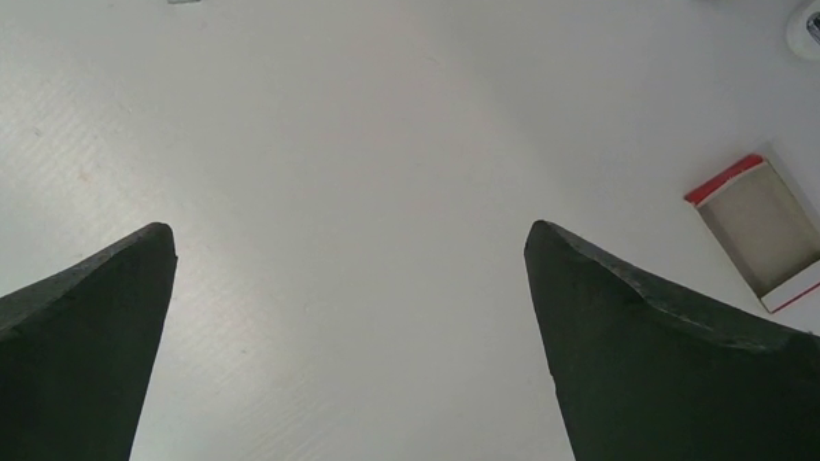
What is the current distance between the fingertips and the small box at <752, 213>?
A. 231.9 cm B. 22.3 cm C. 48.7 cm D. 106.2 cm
B

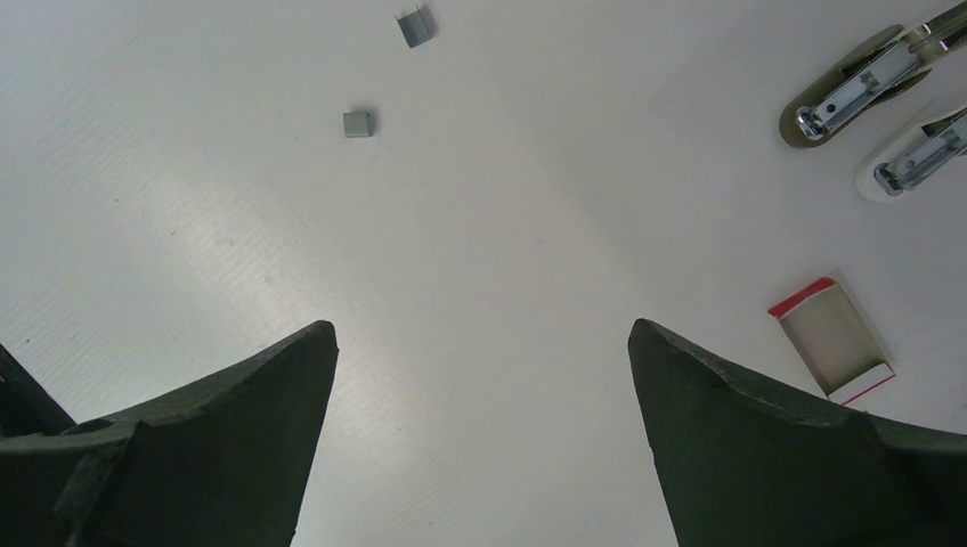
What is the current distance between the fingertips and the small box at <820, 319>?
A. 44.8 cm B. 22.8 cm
B

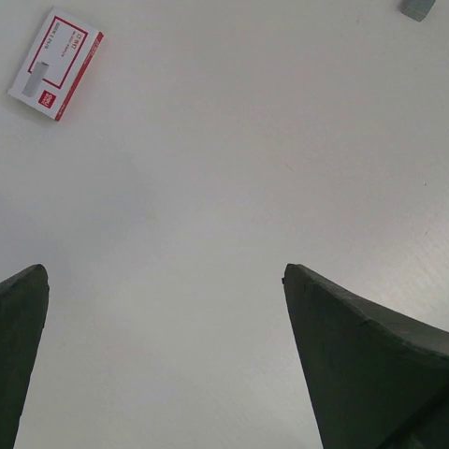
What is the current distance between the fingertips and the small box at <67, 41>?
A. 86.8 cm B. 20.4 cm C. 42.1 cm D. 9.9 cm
B

